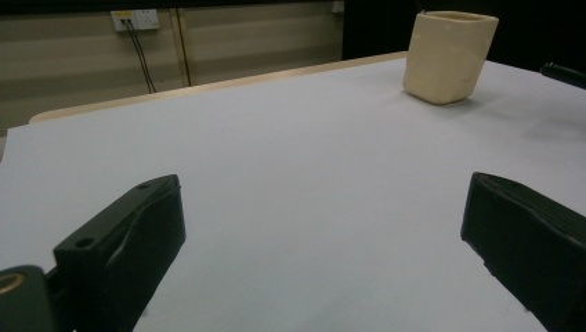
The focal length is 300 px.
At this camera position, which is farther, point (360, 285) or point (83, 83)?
point (83, 83)

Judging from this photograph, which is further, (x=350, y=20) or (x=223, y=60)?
(x=223, y=60)

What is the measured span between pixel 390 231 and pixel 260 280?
0.328 ft

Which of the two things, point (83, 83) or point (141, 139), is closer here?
point (141, 139)

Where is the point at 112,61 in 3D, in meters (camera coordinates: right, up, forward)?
(-0.754, 0.437, 1.241)

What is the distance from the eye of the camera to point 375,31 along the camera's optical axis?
1418 mm

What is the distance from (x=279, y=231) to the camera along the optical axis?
21.8cm

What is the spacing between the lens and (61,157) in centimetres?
29.4

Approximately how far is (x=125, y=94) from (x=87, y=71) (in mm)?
162

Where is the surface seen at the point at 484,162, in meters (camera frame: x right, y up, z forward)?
(0.191, 0.004, 0.298)

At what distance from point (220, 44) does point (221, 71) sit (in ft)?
0.422

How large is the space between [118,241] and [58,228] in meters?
0.204

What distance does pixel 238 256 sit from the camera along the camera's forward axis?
198 millimetres

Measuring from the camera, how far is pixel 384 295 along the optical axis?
0.579 ft

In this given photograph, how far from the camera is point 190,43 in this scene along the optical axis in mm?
1394

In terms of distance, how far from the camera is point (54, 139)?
0.322 meters

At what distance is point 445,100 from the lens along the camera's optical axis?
410mm

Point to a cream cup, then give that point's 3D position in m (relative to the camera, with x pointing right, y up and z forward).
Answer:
(448, 56), at (0.196, 0.140, 0.377)
